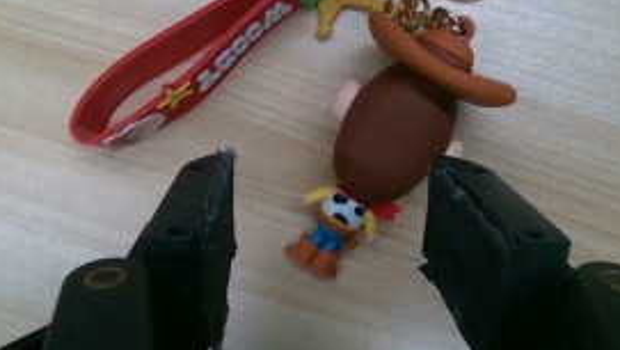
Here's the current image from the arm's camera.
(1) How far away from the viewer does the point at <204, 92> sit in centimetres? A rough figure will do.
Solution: 14 centimeters
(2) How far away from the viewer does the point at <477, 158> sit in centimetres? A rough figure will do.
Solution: 15 centimeters
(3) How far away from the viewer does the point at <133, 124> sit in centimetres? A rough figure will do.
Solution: 13 centimeters
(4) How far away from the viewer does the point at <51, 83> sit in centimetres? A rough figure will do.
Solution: 14 centimeters
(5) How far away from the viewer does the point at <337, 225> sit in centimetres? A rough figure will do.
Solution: 14 centimeters
